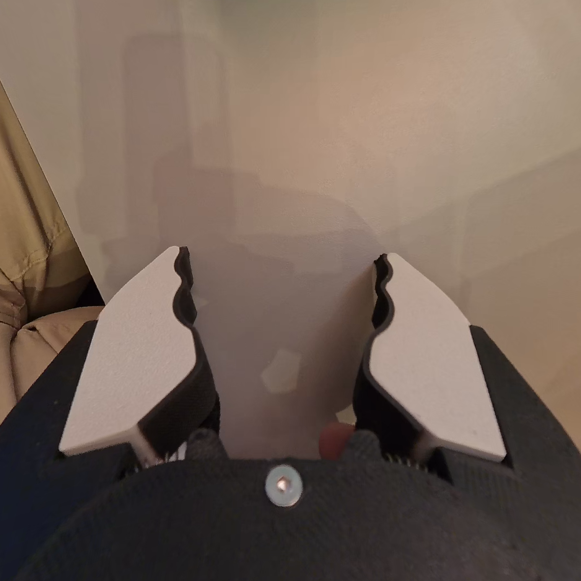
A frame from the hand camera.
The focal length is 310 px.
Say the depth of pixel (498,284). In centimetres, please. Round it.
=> 15 cm
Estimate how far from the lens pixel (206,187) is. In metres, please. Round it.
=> 0.14 m
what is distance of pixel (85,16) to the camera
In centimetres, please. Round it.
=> 14 cm
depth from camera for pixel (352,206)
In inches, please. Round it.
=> 6 in
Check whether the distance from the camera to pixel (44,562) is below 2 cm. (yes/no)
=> no
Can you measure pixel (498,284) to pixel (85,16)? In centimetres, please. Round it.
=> 24 cm
